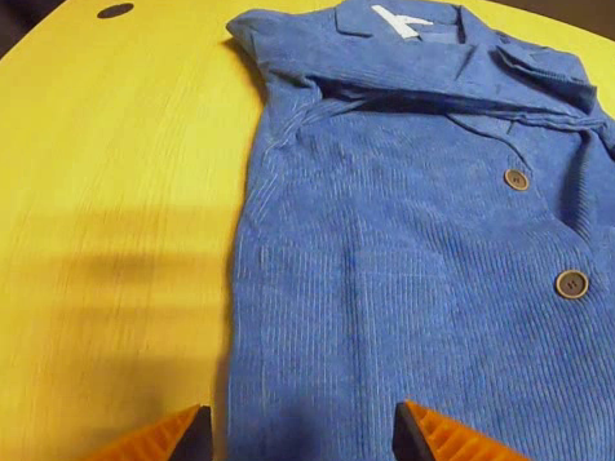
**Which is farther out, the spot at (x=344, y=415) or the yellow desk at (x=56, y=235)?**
the yellow desk at (x=56, y=235)

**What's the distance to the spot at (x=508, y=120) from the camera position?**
34.1 centimetres

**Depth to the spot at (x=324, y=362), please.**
20.6 centimetres

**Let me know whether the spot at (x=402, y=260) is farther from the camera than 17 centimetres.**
yes

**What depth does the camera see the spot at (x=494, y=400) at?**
18.6 centimetres

